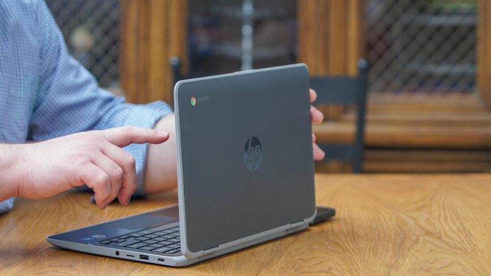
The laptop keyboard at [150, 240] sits 0.95m from the camera.
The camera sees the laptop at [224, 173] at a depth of 0.93m.
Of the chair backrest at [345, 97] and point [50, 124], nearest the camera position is point [50, 124].
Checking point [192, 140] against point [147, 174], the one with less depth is point [192, 140].
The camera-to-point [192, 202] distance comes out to 0.90m.
